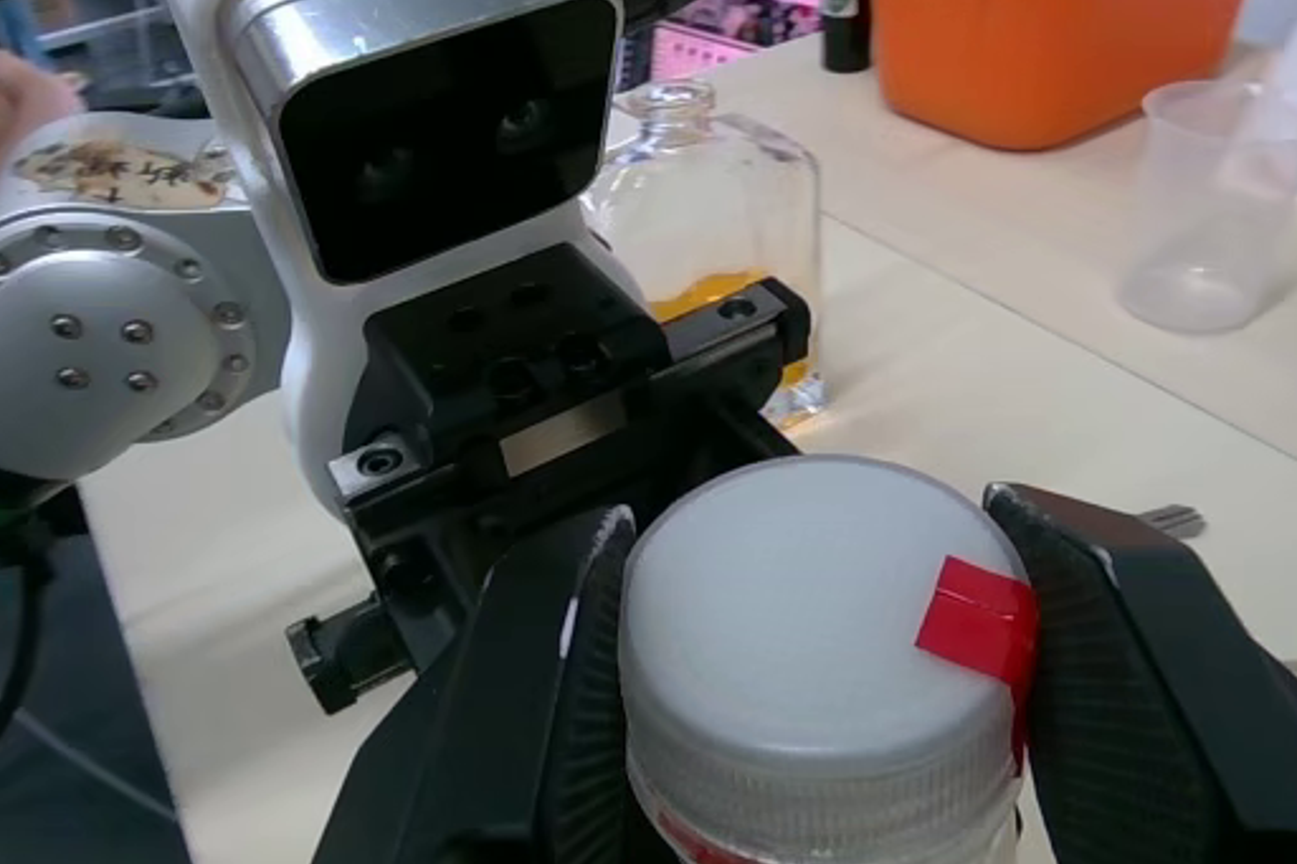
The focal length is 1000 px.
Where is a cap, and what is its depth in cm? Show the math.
Location: (804, 741)
Endpoints: (624, 673), (979, 673)
Size in pixels = 979 - 624 = 355 px
Actual size: about 2.9 cm
Distance = focal length * actual size / size in pixels = 1000 * 2.9 / 355 = 8.2 cm
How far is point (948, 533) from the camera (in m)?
0.090
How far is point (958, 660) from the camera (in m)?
0.079
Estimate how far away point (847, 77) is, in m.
0.715
